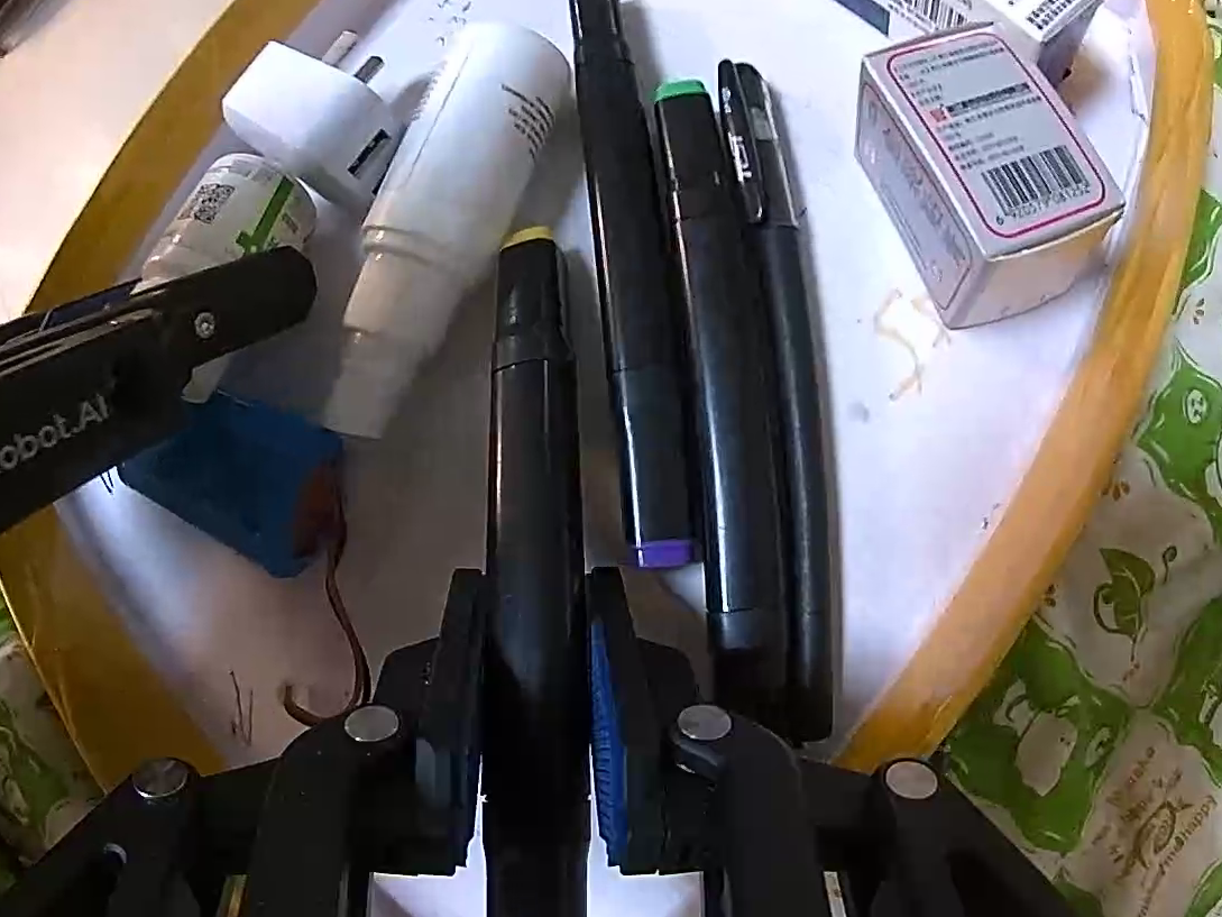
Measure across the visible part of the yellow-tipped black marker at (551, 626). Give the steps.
Physical span ≈ 1.5 cm
Edges: (486, 627), (587, 626)
Span in pixels = √((587 − 486)² + (627 − 626)²) = 101 px
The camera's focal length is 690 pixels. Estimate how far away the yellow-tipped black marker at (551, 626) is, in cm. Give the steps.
Depth = focal length × physical span ÷ span in pixels = 690 × 1.5 ÷ 101 = 10.2 cm
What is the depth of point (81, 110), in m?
1.306
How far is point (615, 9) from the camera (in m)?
0.147
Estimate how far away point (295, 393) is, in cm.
16.2
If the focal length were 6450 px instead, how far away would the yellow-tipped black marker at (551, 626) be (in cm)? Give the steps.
Depth = focal length × physical span ÷ span in pixels = 6450 × 1.5 ÷ 101 = 95.8 cm
